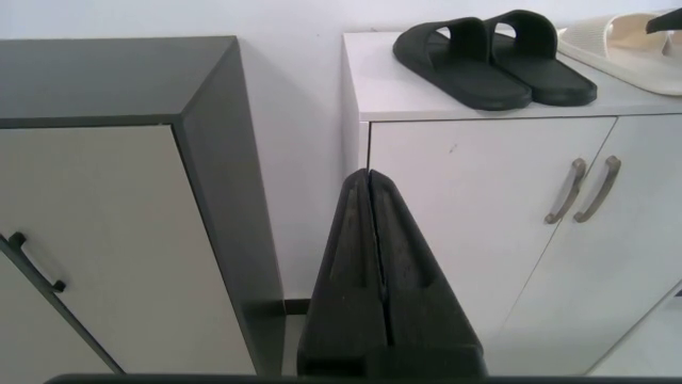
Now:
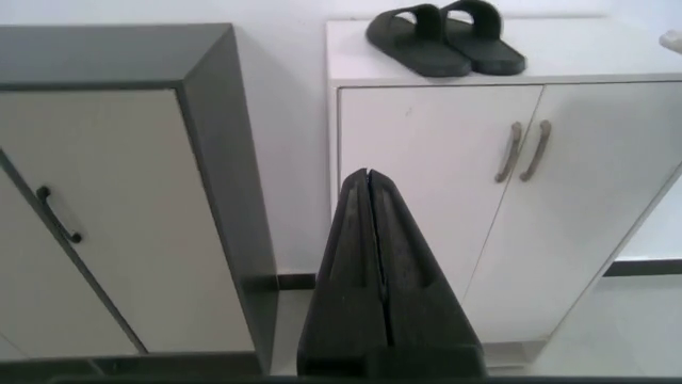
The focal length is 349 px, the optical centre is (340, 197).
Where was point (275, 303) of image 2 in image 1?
[282, 328]
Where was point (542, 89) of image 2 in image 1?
[615, 121]
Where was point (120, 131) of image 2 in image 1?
[106, 173]
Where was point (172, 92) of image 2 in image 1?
[168, 127]
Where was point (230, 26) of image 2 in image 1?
[234, 39]
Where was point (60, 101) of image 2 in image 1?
[31, 140]
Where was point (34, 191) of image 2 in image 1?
[7, 238]
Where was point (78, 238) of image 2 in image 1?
[61, 286]
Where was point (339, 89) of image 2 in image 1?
[370, 123]
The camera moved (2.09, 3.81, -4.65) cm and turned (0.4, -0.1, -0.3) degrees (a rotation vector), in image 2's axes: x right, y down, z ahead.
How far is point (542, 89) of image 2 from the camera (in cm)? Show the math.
Same point in image 1: (615, 121)
Lens distortion: small
With the camera's turn undone = (615, 121) rotated by (-0.4, 0.1, 0.3) degrees = (616, 125)
Parallax in x = 616 - 542 = 74 px
Pixels from centre = 616 - 340 = 276 px
Depth = (focal length × move right - pixels from centre × move ahead) / parallax = (349 × 2.09 - 276 × (-4.65)) / 74 = (729.41 - (-1283.4)) / 74 = 2012.81 / 74 = 27.2 cm
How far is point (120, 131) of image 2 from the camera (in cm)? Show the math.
Same point in image 1: (106, 173)
Lens distortion: small
With the camera's turn undone = (106, 173) rotated by (-0.4, 0.1, 0.3) degrees = (107, 174)
Parallax in y = 174 - 131 = 43 px
Pixels from centre = 174 - 197 = -23 px
Depth = (focal length × move down - pixels from centre × move ahead) / parallax = (349 × 3.81 - (-23) × (-4.65)) / 43 = (1329.69 - 106.95) / 43 = 1222.74 / 43 = 28.4 cm
